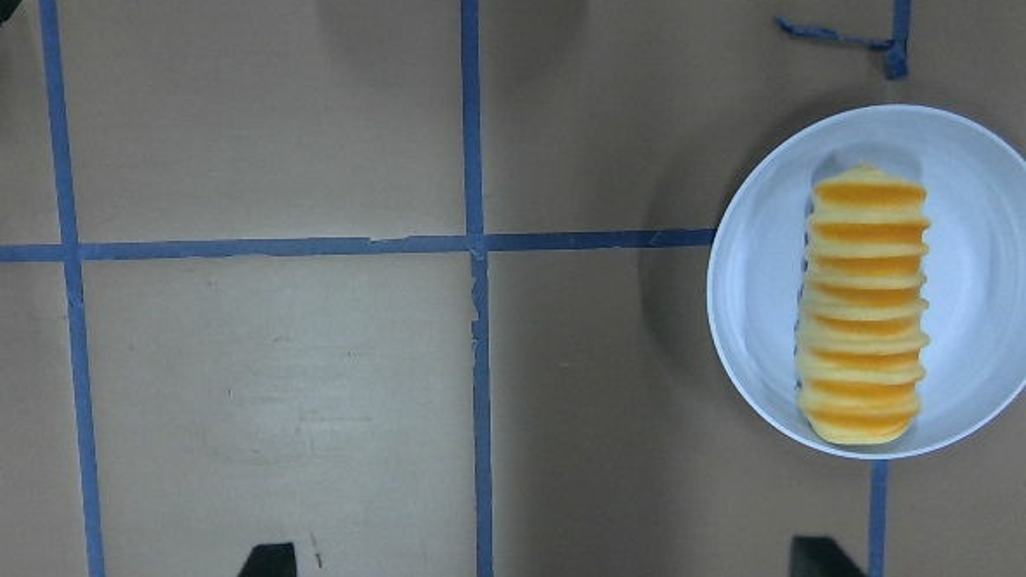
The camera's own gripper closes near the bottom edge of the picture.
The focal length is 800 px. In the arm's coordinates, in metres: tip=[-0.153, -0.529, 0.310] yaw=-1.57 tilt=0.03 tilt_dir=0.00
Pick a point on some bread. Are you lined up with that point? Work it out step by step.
Bread: pixel (862, 338)
Where the gripper would land: (501, 322)
Offset right in the image ~ 0.192 m
Offset up in the image ~ -0.006 m
Image right, in the arm's axes = (cos(yaw), sin(yaw)) = (cos(-1.57), sin(-1.57)) = (0.001, -1.000)
Image up, in the arm's axes = (-sin(yaw), cos(yaw)) = (1.000, 0.001)
Move = offset right * image right + offset up * image up = 0.192 * (0.001, -1.000) + (-0.006) * (1.000, 0.001) = (-0.006, -0.192) m
Goal = tip + move = (-0.153, -0.529) + (-0.006, -0.192) = (-0.159, -0.721) m
Distance to move = sqrt((-0.006)**2 + (-0.192)**2) = 0.192 m
Lined up (within 0.02 m)? 0.192 >= 0.02, so no
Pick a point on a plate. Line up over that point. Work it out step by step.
Plate: pixel (969, 170)
Where the gripper would land: (501, 322)
Offset right in the image ~ 0.267 m
Offset up in the image ~ 0.083 m
Image right, in the arm's axes = (cos(yaw), sin(yaw)) = (cos(-1.57), sin(-1.57)) = (0.001, -1.000)
Image up, in the arm's axes = (-sin(yaw), cos(yaw)) = (1.000, 0.001)
Move = offset right * image right + offset up * image up = 0.267 * (0.001, -1.000) + 0.083 * (1.000, 0.001) = (0.083, -0.267) m
Goal = tip + move = (-0.153, -0.529) + (0.083, -0.267) = (-0.070, -0.796) m
Distance to move = sqrt(0.083**2 + (-0.267)**2) = 0.280 m
Lined up before moving (within 0.02 m)? 0.280 >= 0.02, so no
